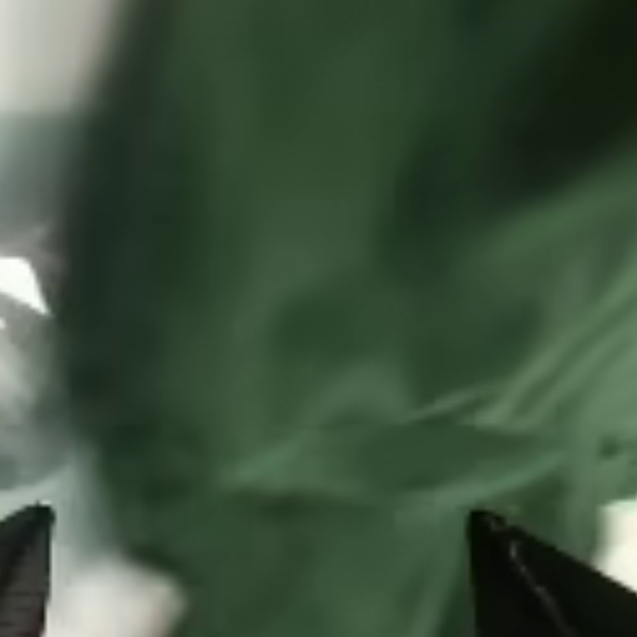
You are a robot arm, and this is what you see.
So how far away from us is point (412, 139) in this picture?
=> 186 mm
From point (83, 604), how far is point (412, 139)?
=> 94 mm
Along the viewing direction, how far away is point (452, 179)?
=> 201 mm
farther from camera: point (245, 93) than point (83, 604)? (yes/no)
=> no
Distance from camera to point (412, 2): does it exceed 80 mm? (yes/no)
=> yes
I'd like the distance from the camera to point (149, 118).
=> 146 mm
In this picture, how far from the camera is point (235, 331)?
=> 185 mm
